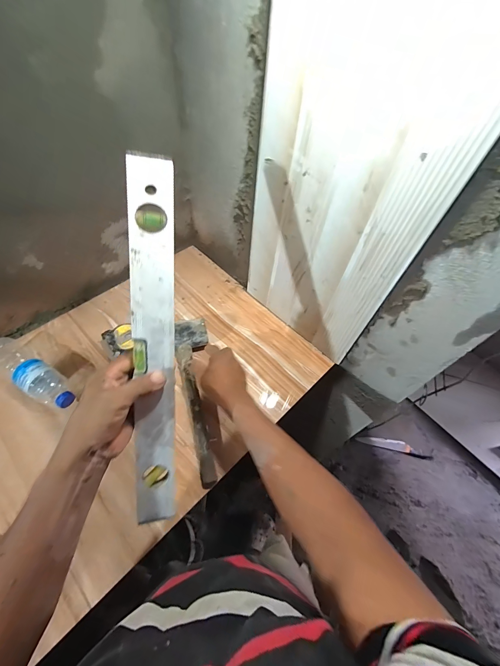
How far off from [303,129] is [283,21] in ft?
0.38

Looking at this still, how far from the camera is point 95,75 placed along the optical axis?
1.675 feet

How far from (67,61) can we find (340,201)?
0.49 meters

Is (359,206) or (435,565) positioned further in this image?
(435,565)

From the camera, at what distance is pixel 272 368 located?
0.69 meters

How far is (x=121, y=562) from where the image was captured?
18.73 inches

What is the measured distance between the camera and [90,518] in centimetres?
50.5

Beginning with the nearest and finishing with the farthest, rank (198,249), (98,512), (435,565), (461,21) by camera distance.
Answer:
(461,21) < (98,512) < (198,249) < (435,565)

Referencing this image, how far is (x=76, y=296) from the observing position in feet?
2.52

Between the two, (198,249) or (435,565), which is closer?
(198,249)

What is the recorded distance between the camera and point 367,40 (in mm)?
326

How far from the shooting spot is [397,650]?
206 millimetres

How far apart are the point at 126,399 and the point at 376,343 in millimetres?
472

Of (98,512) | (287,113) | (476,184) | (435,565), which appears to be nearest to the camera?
(476,184)

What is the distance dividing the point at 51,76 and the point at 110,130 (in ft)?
0.43

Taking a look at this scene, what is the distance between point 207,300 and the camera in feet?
2.61

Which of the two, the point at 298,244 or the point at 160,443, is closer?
the point at 160,443

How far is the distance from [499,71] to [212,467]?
0.64 m

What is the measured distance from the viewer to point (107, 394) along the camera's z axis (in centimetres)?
33.3

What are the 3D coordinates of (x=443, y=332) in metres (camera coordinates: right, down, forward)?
(0.306, -0.001, 0.463)

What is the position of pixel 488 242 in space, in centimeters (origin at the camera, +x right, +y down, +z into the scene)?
(28.6, -10.8, 35.1)

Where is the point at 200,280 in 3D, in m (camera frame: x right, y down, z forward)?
(-0.140, -0.149, 0.831)

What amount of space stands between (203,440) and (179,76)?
0.71 m
